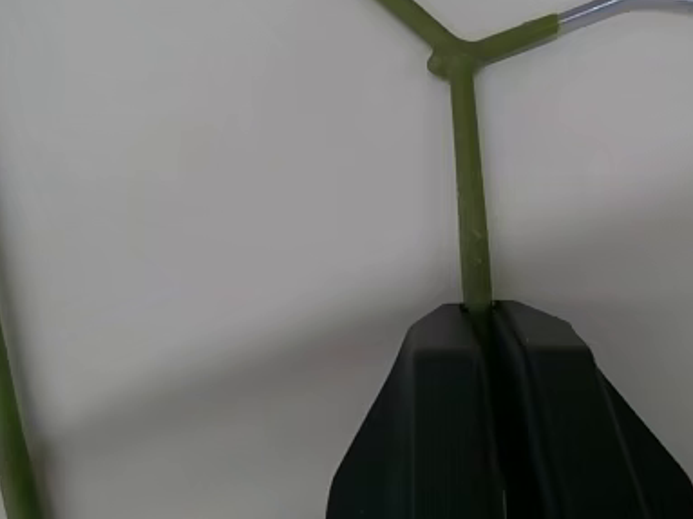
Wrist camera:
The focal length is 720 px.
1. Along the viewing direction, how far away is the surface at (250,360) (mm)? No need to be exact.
103 mm
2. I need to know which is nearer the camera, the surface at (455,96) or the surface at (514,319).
The surface at (514,319)
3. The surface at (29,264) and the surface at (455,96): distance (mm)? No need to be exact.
69 mm
